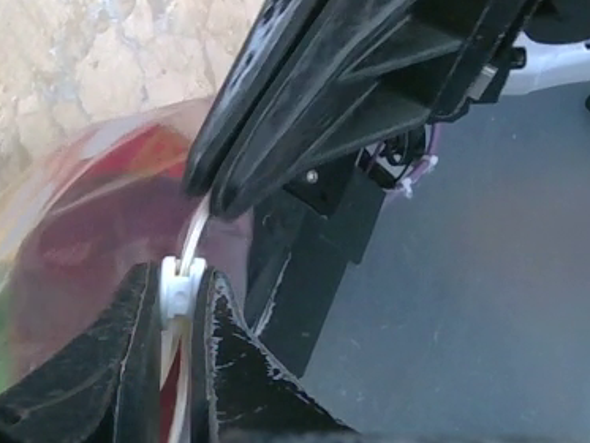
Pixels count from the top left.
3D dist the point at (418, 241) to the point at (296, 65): 18 inches
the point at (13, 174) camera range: 14 inches
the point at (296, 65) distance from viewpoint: 5 inches
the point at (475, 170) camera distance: 25 inches
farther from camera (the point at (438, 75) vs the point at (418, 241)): the point at (418, 241)
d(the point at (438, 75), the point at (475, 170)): 18 inches
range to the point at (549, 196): 28 inches
